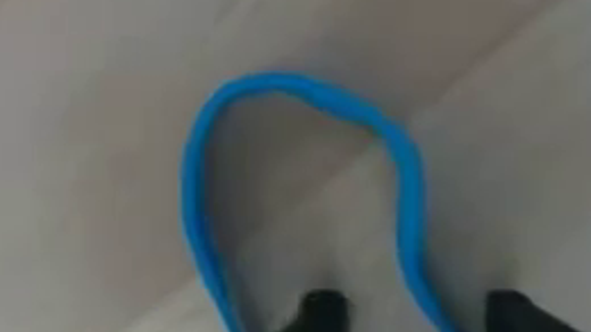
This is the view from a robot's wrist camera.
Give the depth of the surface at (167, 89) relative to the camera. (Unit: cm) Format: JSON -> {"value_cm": 8.2}
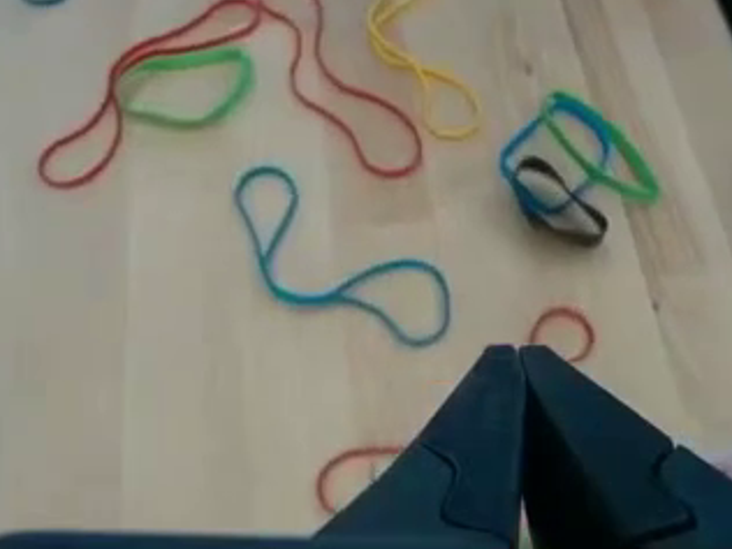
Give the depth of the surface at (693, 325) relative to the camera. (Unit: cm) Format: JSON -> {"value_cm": 33.2}
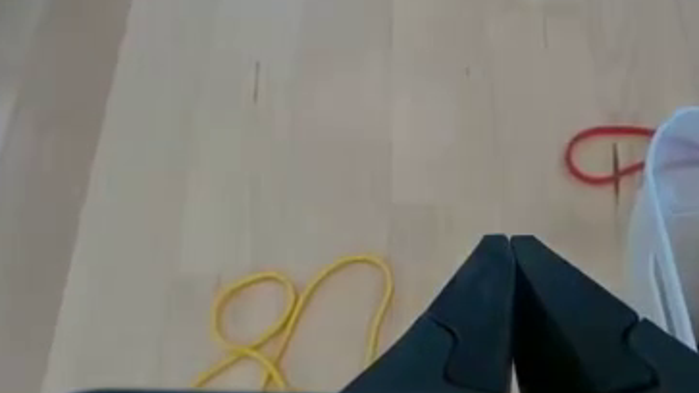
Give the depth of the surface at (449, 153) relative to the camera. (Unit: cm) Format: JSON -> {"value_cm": 27.4}
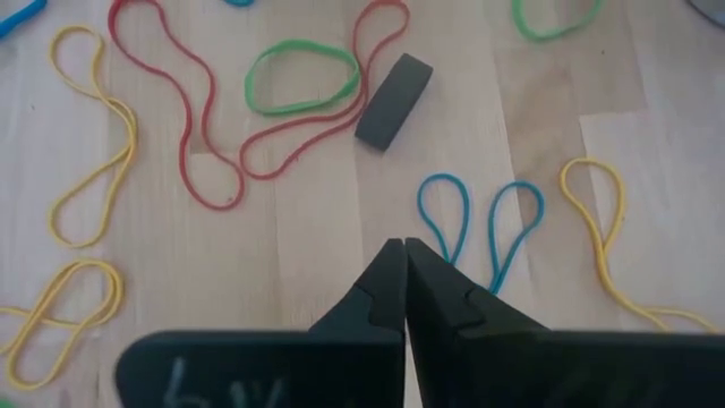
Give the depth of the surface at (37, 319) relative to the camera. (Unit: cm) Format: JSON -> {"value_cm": 18.7}
